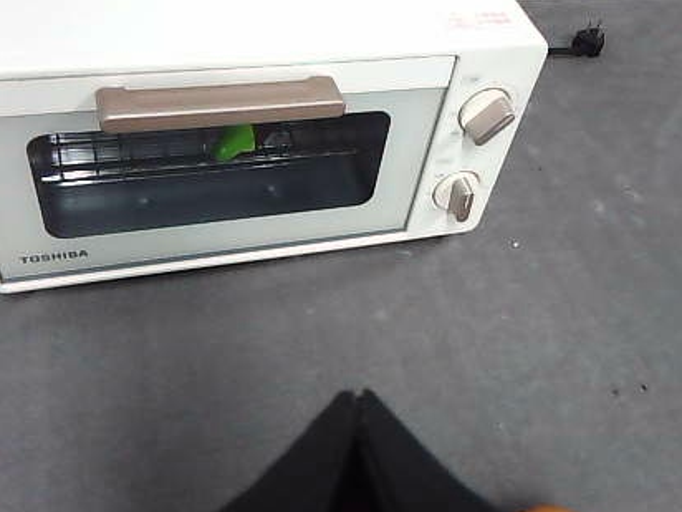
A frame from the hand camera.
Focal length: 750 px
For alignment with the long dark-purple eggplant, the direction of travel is left.
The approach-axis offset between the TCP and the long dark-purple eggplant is 15.0 inches.
